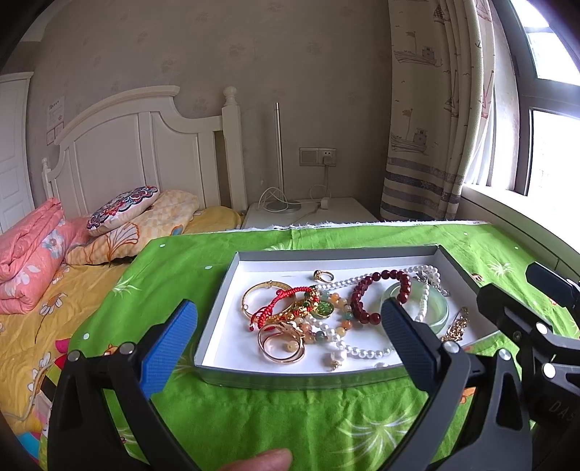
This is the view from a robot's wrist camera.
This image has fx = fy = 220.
**Question:** Where along the depth axis is the surface at [356, 364], counting from the camera?
[a] 4 centimetres
[b] 8 centimetres
[c] 16 centimetres
**Answer:** [c] 16 centimetres

**Question:** From this vantage point, how far off is the surface at [174, 183]?
[a] 97 centimetres
[b] 59 centimetres
**Answer:** [a] 97 centimetres

**Question:** Which object, the surface at [204, 190] or the surface at [429, 96], has more distance to the camera?
[a] the surface at [429, 96]
[b] the surface at [204, 190]
**Answer:** [b] the surface at [204, 190]

**Question:** which of the surface at [207, 70] and the surface at [272, 380] does the camera see from farther away
[a] the surface at [272, 380]
[b] the surface at [207, 70]
**Answer:** [b] the surface at [207, 70]

**Question:** What's the camera's distance to the surface at [390, 382]?
[a] 26 centimetres
[b] 14 centimetres
**Answer:** [b] 14 centimetres

**Question:** How far are the surface at [207, 70] and the surface at [390, 382] from each other?
[a] 55 centimetres
[b] 25 centimetres
[c] 120 centimetres
**Answer:** [c] 120 centimetres

